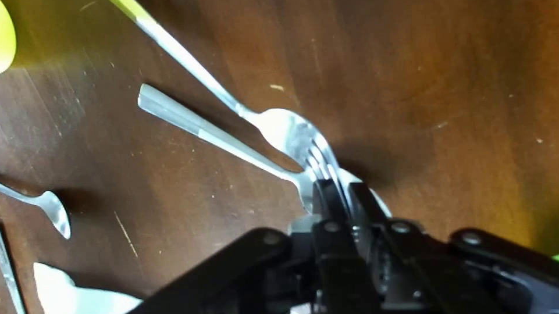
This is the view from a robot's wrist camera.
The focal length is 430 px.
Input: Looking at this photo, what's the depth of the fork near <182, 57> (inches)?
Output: 9.2
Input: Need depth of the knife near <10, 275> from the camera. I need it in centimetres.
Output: 37.1
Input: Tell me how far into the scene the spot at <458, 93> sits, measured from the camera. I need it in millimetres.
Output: 192
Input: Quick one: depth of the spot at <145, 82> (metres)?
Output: 0.248
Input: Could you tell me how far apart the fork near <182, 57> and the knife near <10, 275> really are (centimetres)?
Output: 28.2
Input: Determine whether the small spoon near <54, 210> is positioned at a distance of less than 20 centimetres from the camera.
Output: No.
